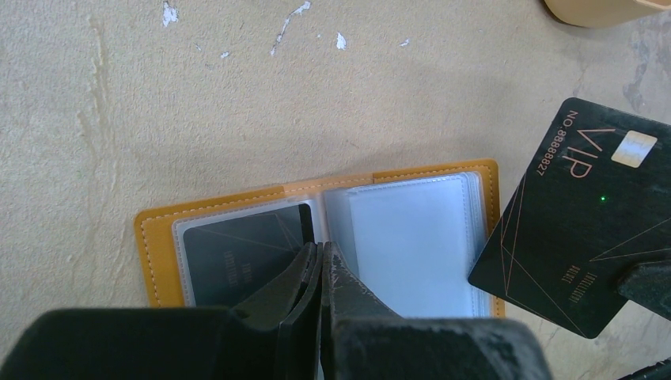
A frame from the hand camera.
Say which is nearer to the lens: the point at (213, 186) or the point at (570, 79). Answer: the point at (213, 186)
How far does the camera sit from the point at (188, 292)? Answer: 129 mm
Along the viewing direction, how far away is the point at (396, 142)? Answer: 174 mm
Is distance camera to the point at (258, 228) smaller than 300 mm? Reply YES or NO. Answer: YES
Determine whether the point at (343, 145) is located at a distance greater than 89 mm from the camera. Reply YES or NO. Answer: YES
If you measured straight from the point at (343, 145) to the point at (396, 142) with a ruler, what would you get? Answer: 31 mm
